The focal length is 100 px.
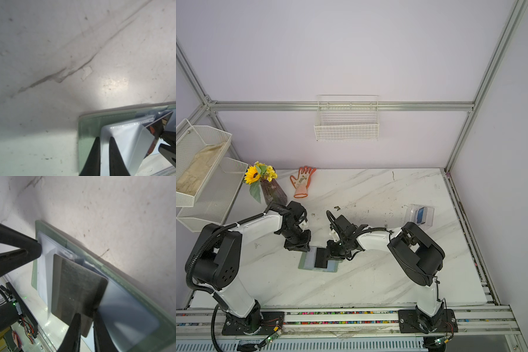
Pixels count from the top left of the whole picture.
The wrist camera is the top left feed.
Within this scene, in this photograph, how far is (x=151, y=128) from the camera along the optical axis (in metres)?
0.11

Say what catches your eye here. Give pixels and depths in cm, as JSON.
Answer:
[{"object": "pale sleeve", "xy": [121, 137], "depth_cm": 10.9}]

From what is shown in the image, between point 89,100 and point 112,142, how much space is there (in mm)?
39

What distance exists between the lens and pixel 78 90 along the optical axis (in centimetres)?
7.8

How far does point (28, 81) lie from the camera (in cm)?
7.1

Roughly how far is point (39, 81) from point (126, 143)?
11.4 centimetres

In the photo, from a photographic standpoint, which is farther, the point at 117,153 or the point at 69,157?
the point at 69,157

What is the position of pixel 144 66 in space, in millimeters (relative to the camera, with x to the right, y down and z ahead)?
(47, -17, 74)

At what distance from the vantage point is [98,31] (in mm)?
60

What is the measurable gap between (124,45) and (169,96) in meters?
0.08

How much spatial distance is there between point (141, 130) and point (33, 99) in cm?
11.4

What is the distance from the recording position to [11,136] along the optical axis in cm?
9.1

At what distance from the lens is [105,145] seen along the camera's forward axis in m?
0.11

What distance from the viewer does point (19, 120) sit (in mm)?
85

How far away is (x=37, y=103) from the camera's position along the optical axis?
7.9cm

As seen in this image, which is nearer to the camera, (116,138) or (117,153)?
(117,153)

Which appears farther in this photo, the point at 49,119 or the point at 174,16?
the point at 49,119

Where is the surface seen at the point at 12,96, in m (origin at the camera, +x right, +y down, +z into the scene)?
(-0.047, 0.005, 0.075)
